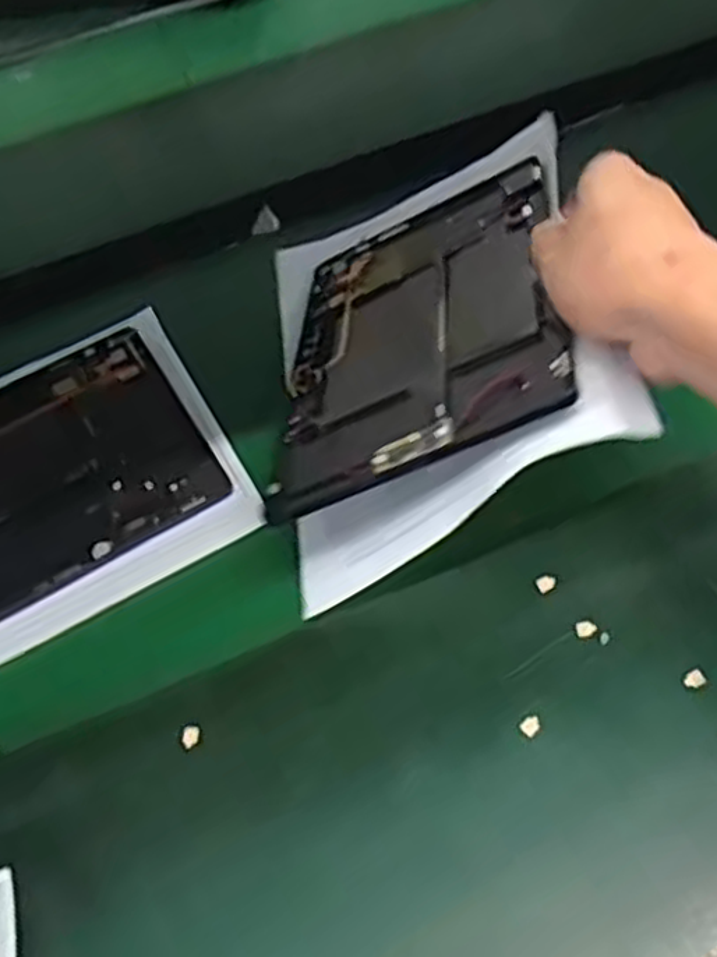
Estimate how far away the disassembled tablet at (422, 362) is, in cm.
49.3
